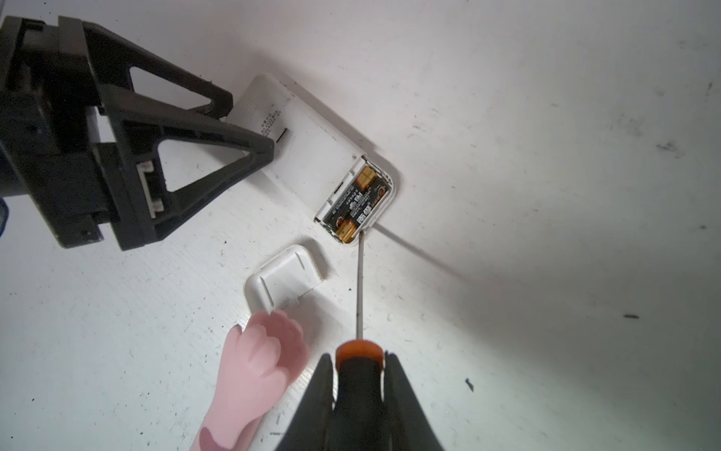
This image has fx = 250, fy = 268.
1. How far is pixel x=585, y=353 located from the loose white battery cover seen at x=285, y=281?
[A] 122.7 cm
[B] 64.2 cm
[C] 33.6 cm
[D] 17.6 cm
[D]
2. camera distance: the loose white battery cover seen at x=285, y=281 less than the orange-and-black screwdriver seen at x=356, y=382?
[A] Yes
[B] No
[B]
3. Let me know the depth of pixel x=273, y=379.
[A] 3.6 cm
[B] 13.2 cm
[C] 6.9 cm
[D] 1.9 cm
[B]
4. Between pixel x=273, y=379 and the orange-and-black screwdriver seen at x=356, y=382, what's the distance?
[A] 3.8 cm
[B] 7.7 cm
[B]
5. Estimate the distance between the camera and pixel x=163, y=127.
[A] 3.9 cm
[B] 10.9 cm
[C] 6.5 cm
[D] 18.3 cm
[B]
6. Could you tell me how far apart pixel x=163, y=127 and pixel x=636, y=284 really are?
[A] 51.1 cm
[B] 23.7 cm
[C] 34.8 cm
[B]
